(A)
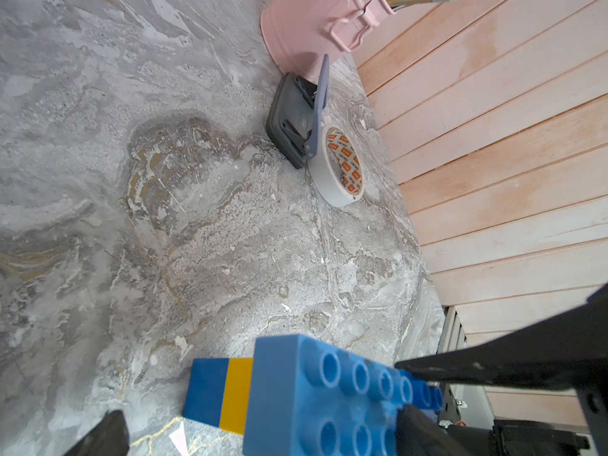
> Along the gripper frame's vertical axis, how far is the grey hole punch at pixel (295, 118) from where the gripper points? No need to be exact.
Shift 0.08 m up to line up.
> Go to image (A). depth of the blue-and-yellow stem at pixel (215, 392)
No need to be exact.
It's roughly 0.15 m from the lens.
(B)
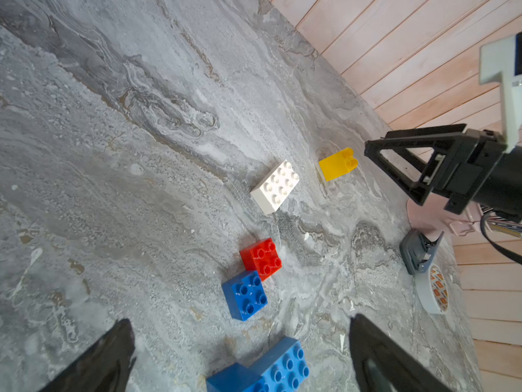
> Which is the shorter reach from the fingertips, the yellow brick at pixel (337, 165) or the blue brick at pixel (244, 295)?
The blue brick.
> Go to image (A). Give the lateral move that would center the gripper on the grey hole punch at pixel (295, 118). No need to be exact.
Approximately 0.04 m to the right.
